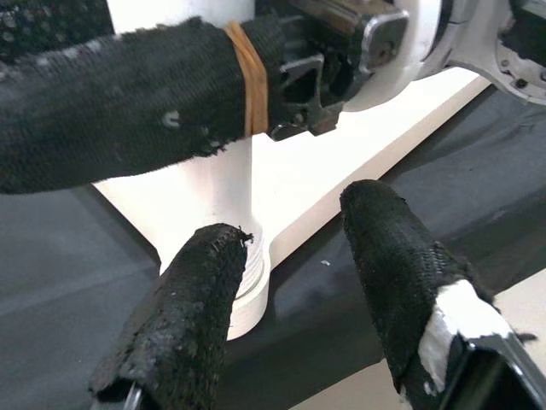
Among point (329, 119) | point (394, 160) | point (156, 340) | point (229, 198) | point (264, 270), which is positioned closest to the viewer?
point (156, 340)

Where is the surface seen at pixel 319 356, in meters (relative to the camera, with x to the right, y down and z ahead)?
(0.031, 0.086, 0.202)

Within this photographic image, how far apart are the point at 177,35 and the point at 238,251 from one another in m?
0.05

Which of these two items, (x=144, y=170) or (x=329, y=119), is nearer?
(x=144, y=170)

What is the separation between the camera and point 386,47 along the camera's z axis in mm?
73

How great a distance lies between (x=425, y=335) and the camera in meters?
0.06

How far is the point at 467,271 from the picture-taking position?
61 millimetres

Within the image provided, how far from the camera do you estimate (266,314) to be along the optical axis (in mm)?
188

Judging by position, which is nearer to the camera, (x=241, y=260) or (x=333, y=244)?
(x=241, y=260)

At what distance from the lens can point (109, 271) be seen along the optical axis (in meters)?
0.21

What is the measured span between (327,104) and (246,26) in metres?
0.03

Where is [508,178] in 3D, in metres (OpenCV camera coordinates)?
(0.186, -0.024, 0.261)

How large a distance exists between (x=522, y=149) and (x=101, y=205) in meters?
0.34

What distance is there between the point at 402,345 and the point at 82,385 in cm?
15.7

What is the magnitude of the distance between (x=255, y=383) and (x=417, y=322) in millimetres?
152

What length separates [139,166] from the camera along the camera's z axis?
0.07m

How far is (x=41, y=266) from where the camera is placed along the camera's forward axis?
0.690ft

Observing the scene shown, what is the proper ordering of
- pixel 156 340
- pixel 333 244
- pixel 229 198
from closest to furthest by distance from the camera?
pixel 156 340, pixel 229 198, pixel 333 244

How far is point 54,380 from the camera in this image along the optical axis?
16.4cm

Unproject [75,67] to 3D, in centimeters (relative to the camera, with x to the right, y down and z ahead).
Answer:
(-3.1, -2.3, 5.6)

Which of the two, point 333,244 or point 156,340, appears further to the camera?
point 333,244

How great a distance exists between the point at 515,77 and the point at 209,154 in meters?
0.11

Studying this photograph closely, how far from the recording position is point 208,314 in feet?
0.22
